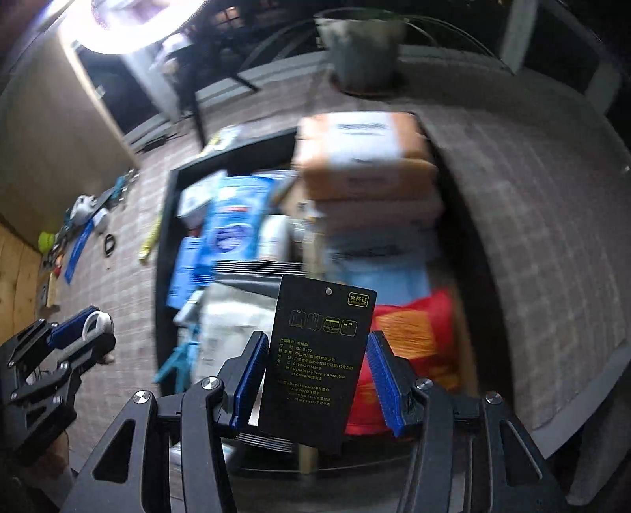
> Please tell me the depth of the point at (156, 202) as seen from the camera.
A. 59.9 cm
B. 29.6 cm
B. 29.6 cm
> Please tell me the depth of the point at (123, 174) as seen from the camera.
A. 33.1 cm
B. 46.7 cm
A. 33.1 cm
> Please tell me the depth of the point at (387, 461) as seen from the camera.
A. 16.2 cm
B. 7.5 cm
A. 16.2 cm
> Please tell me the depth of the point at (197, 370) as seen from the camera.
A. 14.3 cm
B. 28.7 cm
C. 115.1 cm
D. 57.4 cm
A. 14.3 cm
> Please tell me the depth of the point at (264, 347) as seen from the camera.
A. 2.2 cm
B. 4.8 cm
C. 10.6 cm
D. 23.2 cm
C. 10.6 cm
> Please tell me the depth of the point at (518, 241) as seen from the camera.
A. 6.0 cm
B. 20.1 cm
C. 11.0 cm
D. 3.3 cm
B. 20.1 cm
